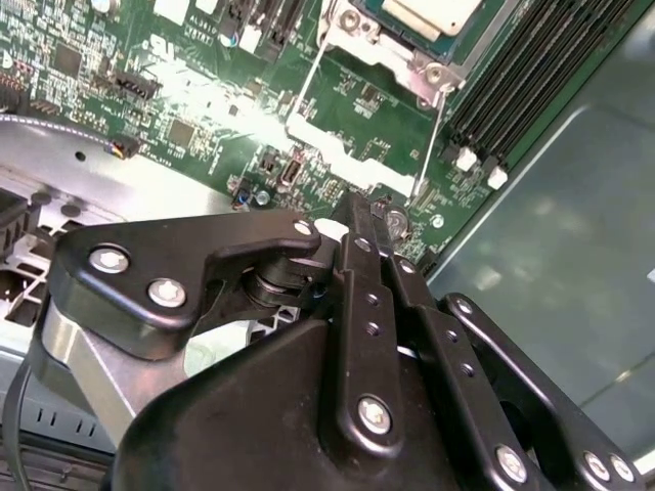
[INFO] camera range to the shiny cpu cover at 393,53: 0.18 meters.
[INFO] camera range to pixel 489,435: 0.07 meters.
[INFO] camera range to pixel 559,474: 0.08 meters.
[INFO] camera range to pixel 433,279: 0.25 meters.
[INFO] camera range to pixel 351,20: 0.18 meters.
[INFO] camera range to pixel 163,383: 0.07 meters.
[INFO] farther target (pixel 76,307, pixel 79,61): Pixel 79,61.
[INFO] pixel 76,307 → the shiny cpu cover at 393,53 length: 0.17 meters.
